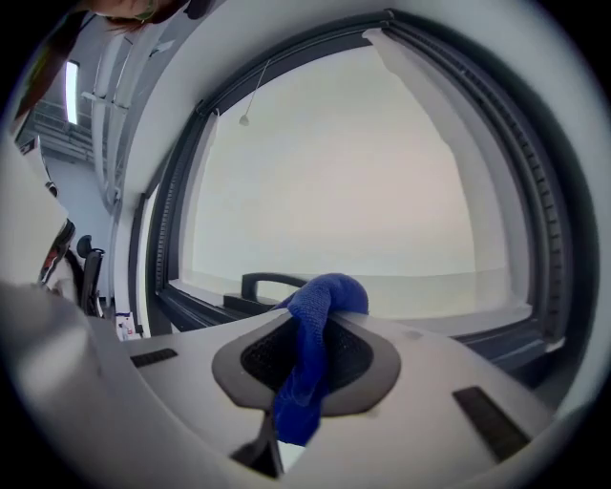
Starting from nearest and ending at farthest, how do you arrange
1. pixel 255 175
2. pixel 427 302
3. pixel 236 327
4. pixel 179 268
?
pixel 236 327 < pixel 427 302 < pixel 255 175 < pixel 179 268

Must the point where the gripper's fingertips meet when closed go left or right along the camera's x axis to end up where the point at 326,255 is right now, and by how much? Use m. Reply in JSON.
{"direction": "right", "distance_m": 0.034}

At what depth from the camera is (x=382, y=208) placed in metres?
0.176

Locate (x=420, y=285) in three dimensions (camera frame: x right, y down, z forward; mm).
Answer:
(137, 54, 145)

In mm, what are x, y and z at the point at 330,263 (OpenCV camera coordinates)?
(32, 31, 197)

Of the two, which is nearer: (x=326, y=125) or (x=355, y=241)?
(x=355, y=241)

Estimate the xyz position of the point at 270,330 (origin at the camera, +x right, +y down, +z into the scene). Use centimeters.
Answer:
(-2.0, 4.9, 6.9)

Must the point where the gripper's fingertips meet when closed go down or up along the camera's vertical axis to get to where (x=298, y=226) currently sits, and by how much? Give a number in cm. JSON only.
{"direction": "up", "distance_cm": 7.5}

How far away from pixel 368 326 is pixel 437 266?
0.141 metres

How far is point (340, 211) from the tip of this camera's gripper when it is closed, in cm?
14.4

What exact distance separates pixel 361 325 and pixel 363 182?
183 millimetres

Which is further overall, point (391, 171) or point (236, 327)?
point (391, 171)

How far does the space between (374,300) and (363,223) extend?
10.1cm

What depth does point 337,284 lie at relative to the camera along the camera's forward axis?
98 millimetres

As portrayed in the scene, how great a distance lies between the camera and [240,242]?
0.916 feet

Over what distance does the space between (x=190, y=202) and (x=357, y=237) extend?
0.567 meters

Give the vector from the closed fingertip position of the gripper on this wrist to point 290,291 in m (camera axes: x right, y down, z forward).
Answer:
(-0.020, 0.026, 0.111)

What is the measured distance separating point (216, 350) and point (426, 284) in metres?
0.206

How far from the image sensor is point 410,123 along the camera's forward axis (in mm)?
165

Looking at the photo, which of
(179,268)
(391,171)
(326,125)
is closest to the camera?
(391,171)

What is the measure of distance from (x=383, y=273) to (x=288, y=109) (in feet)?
1.340

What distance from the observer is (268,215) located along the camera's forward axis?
0.834 feet

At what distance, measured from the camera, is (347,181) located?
0.201m

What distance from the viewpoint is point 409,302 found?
14.8 cm

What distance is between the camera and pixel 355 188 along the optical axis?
0.194 meters

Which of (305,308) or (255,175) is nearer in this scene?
(305,308)

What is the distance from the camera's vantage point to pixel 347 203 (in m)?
0.197
